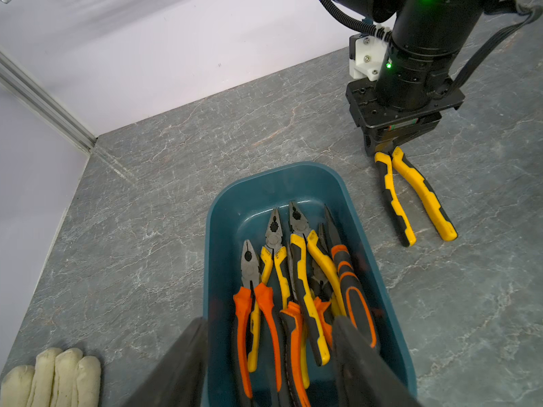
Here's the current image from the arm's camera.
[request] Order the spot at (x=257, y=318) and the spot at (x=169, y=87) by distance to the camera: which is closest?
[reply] the spot at (x=257, y=318)
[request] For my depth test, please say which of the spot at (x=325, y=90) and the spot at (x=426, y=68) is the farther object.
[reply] the spot at (x=325, y=90)
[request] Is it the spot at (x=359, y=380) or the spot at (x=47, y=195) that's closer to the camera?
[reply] the spot at (x=359, y=380)
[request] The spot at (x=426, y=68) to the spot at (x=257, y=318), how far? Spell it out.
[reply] eleven inches
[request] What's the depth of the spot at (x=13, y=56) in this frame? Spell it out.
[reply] eighteen inches
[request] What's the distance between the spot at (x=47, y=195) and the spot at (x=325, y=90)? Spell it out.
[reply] twenty-four inches
